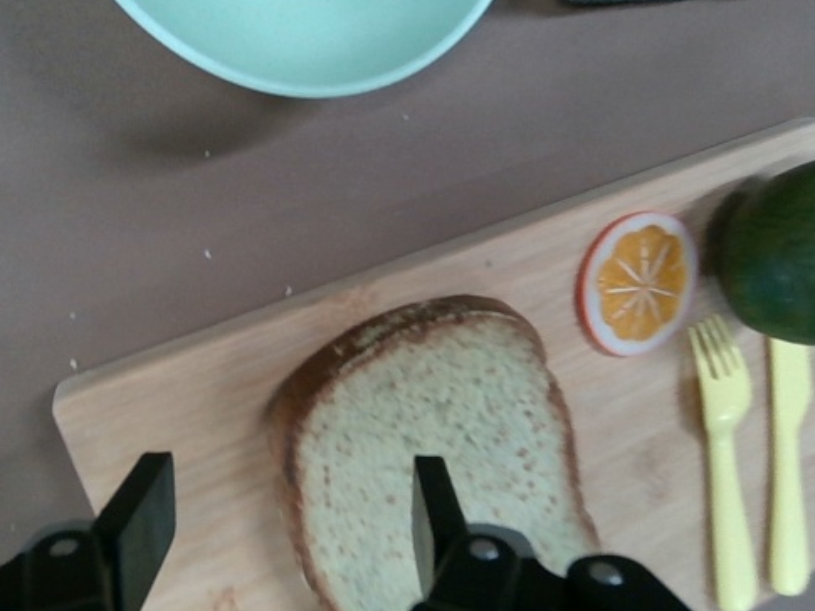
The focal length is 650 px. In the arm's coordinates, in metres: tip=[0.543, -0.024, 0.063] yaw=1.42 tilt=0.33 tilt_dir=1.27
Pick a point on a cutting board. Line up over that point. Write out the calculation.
Cutting board: pixel (189, 398)
Spot straight below the gripper: (251, 403)
Error right in the image ≈ -0.020 m
Error up in the image ≈ 0.005 m
Image right, in the arm's axes = (cos(yaw), sin(yaw)) = (cos(1.42), sin(1.42)) = (0.150, 0.989)
Image up, in the arm's axes = (-sin(yaw), cos(yaw)) = (-0.989, 0.150)
Move = error right * image right + error up * image up = -0.020 * (0.150, 0.989) + 0.005 * (-0.989, 0.150) = (-0.008, -0.019) m
Goal = tip + move = (0.543, -0.024) + (-0.008, -0.019) = (0.535, -0.043) m
Distance to move = sqrt((-0.008)^2 + (-0.019)^2) = 0.021 m
Already lined up (within 0.02 m)? 0.021 >= 0.02, so no
